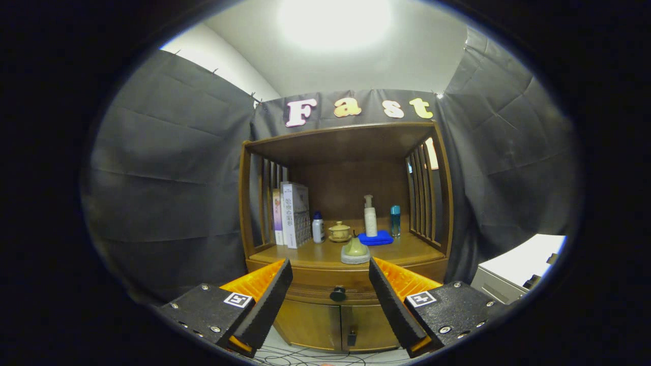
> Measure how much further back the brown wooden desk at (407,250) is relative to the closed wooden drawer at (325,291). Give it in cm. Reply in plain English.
The depth offset of the brown wooden desk at (407,250) relative to the closed wooden drawer at (325,291) is 7.4 centimetres.
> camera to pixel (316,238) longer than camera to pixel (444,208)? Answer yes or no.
yes
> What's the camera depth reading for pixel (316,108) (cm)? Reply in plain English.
Pixel (316,108) is at a depth of 142.7 centimetres.
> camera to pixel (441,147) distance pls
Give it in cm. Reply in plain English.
Judging by eye, pixel (441,147) is 33.1 centimetres from the camera.
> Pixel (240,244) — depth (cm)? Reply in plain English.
In camera coordinates, pixel (240,244) has a depth of 90.8 centimetres.
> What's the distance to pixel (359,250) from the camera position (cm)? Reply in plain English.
The range from the camera to pixel (359,250) is 38.2 centimetres.
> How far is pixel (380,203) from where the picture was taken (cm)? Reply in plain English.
The estimated depth of pixel (380,203) from the camera is 68.7 centimetres.
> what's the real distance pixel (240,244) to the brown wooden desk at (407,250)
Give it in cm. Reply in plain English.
The 3D distance between pixel (240,244) and the brown wooden desk at (407,250) comes to 95.9 centimetres.
